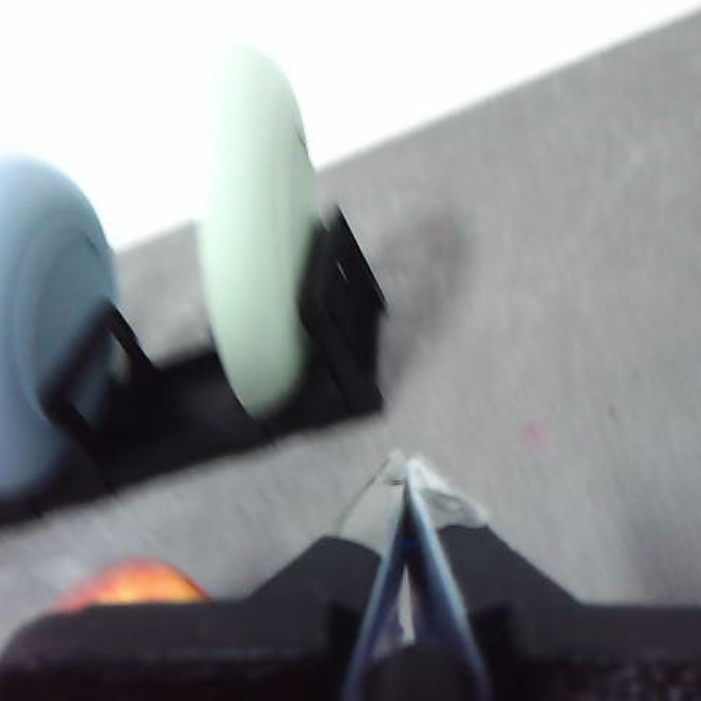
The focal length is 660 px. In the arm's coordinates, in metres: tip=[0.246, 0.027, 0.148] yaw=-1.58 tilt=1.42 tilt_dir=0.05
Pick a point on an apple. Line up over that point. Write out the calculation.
Apple: pixel (126, 583)
Spot straight below the gripper: below the picture
Gap right in the picture ≈ -0.137 m
Gap up in the picture ≈ 0.068 m
Picture right, in the arm's axes = (cos(yaw), sin(yaw)) = (cos(-1.58), sin(-1.58)) = (-0.009, -1.000)
Picture up, in the arm's axes = (-sin(yaw), cos(yaw)) = (1.000, -0.009)
Move = gap right · picture right + gap up · picture up = -0.137 · (-0.009, -1.000) + 0.068 · (1.000, -0.009) = (0.069, 0.136) m
Target = tip + move = (0.246, 0.027) + (0.069, 0.136) = (0.315, 0.163) m
Length of the move = √(0.069² + 0.136²) = 0.153 m
Lined up already (within 0.02 m)? 0.153 ≥ 0.02, so no
